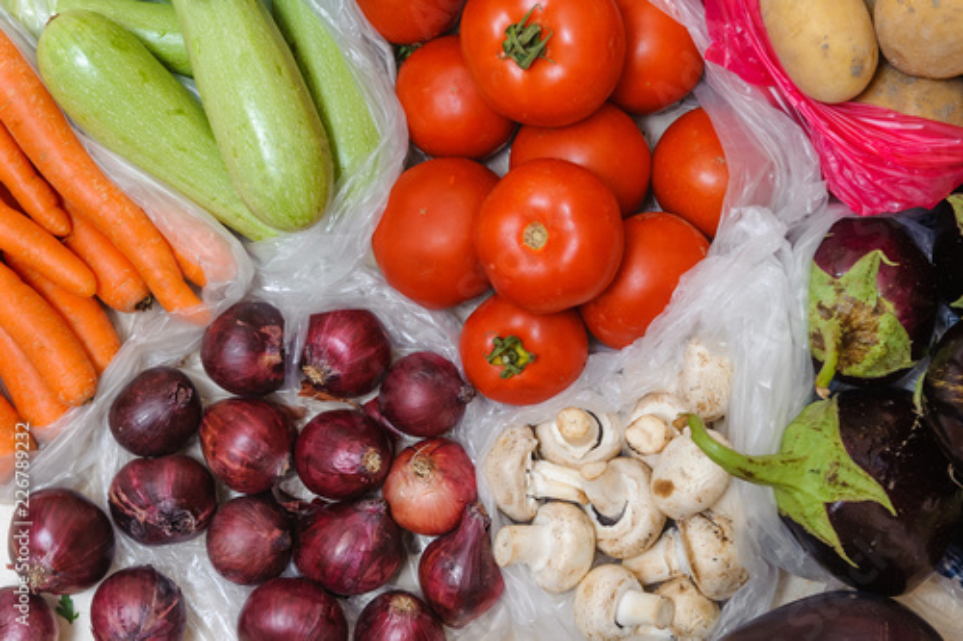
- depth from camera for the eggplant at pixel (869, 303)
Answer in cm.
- 56.0 cm
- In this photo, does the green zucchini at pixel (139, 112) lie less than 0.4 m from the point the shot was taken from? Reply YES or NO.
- NO
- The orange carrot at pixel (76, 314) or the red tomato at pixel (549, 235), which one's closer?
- The red tomato
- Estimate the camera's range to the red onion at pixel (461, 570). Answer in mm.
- 626 mm
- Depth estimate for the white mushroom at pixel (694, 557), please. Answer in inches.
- 23.2 in
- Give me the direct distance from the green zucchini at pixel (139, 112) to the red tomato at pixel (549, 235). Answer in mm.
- 234 mm
